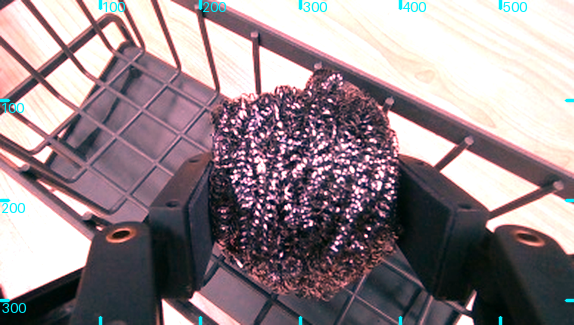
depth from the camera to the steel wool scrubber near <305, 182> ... 3.1 inches
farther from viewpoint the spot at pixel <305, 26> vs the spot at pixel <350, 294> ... The spot at pixel <305, 26>
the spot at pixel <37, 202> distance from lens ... 7.5 inches
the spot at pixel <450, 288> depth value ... 3.0 inches
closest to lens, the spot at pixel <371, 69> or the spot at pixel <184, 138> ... The spot at pixel <184, 138>
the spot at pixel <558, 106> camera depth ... 9.1 inches
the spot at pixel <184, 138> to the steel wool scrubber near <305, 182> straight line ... 4.5 inches
